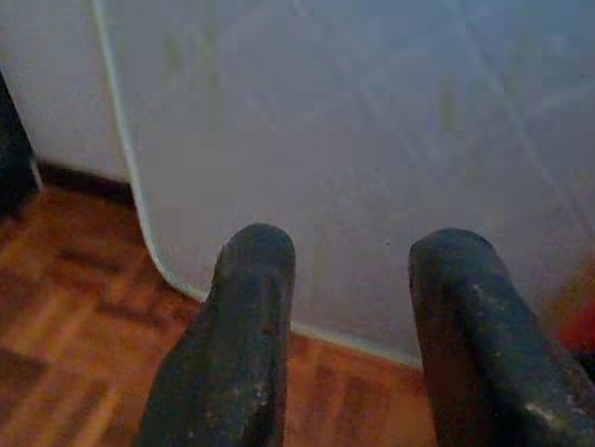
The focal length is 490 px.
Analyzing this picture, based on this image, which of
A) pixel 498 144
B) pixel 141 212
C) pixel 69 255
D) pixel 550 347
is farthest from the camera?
pixel 69 255

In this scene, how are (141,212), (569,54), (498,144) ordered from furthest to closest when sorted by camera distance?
(141,212), (498,144), (569,54)

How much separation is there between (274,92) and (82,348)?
0.484 m

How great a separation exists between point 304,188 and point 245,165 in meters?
0.074

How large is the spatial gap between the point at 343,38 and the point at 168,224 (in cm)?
37.1

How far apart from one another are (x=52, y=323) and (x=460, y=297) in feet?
2.588

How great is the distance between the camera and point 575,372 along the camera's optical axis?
0.060 metres

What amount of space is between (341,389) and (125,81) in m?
0.492

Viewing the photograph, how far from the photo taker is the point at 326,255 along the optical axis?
62.1 cm

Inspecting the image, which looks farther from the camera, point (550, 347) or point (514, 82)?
point (514, 82)

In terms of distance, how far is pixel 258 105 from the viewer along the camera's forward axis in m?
0.507

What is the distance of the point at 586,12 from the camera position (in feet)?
1.211

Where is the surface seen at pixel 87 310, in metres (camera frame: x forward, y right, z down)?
(0.757, -0.326, 0.136)

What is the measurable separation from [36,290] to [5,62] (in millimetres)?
361

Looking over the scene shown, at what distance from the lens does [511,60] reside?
407mm

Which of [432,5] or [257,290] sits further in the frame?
[432,5]

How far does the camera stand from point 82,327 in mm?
737

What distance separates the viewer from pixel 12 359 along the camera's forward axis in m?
0.695

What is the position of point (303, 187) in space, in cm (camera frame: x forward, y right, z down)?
(55.9, 0.7, -4.1)

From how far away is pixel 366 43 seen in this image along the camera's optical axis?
433mm

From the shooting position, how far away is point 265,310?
0.230 feet

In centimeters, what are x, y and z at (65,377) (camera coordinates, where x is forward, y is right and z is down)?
(68.0, -32.3, 21.5)

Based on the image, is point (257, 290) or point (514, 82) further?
point (514, 82)
